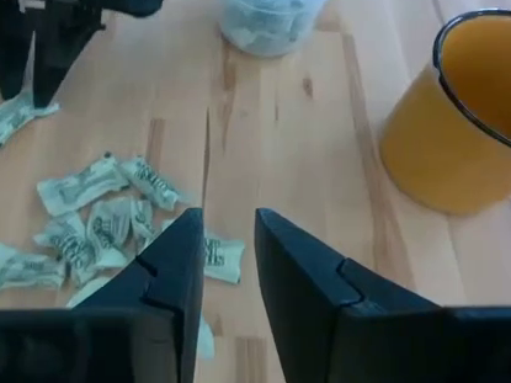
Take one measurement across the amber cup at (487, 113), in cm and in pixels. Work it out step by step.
Physical size: about 12.5 cm
Edge pixels: (487, 10), (487, 206)
Size in pixels = 206 - 10 = 196 px
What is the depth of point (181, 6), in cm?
37.9
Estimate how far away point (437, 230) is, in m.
0.281
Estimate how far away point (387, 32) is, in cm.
37.4
